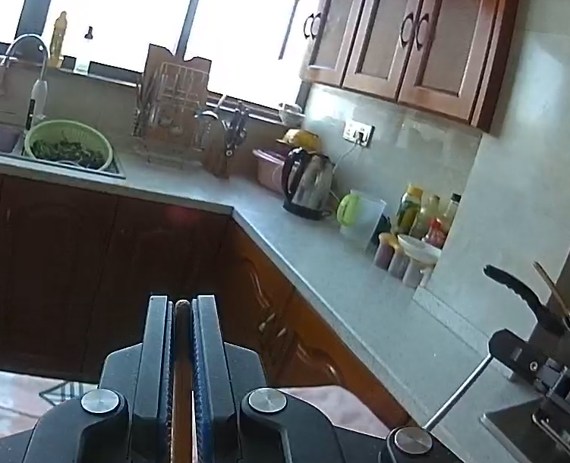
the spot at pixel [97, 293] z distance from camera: 1.41m
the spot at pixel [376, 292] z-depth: 1.16m
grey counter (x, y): [327, 256]
